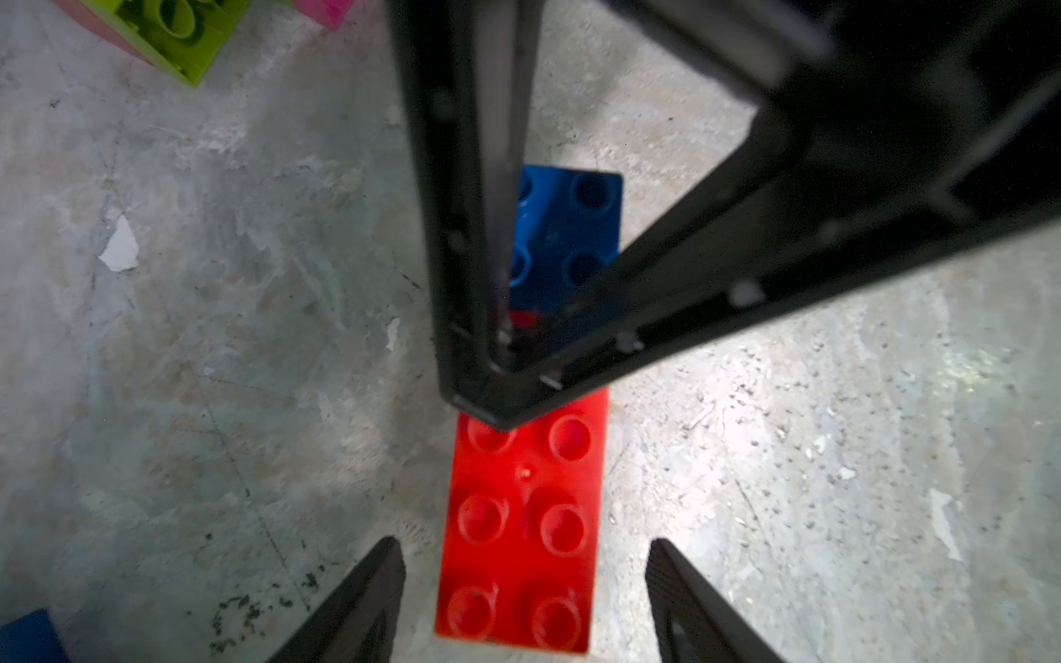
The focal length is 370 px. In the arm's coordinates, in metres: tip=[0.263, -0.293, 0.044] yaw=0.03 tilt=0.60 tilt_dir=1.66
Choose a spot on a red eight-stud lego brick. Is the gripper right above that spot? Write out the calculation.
Red eight-stud lego brick: at (520, 573)
Going straight down, the gripper lands at: (524, 548)
Offset right in the image ≈ 0.000 m
Offset up in the image ≈ 0.002 m
Image right, in the arm's axes = (cos(yaw), sin(yaw)) = (cos(0.03), sin(0.03)) = (1.000, 0.030)
Image up, in the arm's axes = (-sin(yaw), cos(yaw)) = (-0.030, 1.000)
Move = offset right · image right + offset up · image up = 0.000 · (1.000, 0.030) + 0.002 · (-0.030, 1.000) = (0.000, 0.002) m
Target = tip + move = (0.263, -0.293) + (0.000, 0.002) = (0.263, -0.291) m
Length of the move = √(0.000² + 0.002²) = 0.002 m
Lined up (within 0.02 m)? 0.002 < 0.02, so yes
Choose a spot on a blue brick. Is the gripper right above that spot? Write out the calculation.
Blue brick: at (568, 230)
Going straight down, the gripper lands at: (524, 548)
Offset right in the image ≈ 0.011 m
Offset up in the image ≈ 0.069 m
Image right, in the arm's axes = (cos(yaw), sin(yaw)) = (cos(0.03), sin(0.03)) = (1.000, 0.030)
Image up, in the arm's axes = (-sin(yaw), cos(yaw)) = (-0.030, 1.000)
Move = offset right · image right + offset up · image up = 0.011 · (1.000, 0.030) + 0.069 · (-0.030, 1.000) = (0.009, 0.069) m
Target = tip + move = (0.263, -0.293) + (0.009, 0.069) = (0.272, -0.224) m
Length of the move = √(0.009² + 0.069²) = 0.070 m
Lined up (within 0.02 m)? 0.070 ≥ 0.02, so no
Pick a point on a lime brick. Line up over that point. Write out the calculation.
Lime brick: at (172, 35)
Going straight down, the gripper lands at: (524, 548)
Offset right in the image ≈ -0.133 m
Offset up in the image ≈ 0.162 m
Image right, in the arm's axes = (cos(yaw), sin(yaw)) = (cos(0.03), sin(0.03)) = (1.000, 0.030)
Image up, in the arm's axes = (-sin(yaw), cos(yaw)) = (-0.030, 1.000)
Move = offset right · image right + offset up · image up = -0.133 · (1.000, 0.030) + 0.162 · (-0.030, 1.000) = (-0.138, 0.158) m
Target = tip + move = (0.263, -0.293) + (-0.138, 0.158) = (0.125, -0.135) m
Length of the move = √((-0.138)² + 0.158²) = 0.210 m
Already lined up (within 0.02 m)? 0.210 ≥ 0.02, so no
